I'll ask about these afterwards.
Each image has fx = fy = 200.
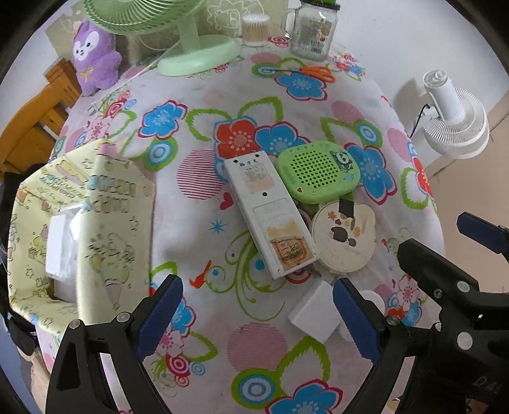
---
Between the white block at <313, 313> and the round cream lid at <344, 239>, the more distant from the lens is the round cream lid.
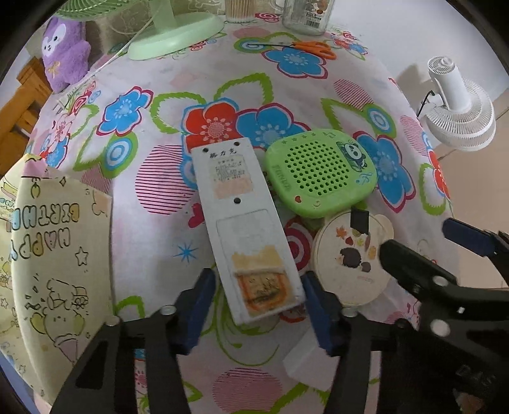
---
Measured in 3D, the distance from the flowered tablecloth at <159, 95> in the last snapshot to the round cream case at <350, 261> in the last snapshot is 25 cm.
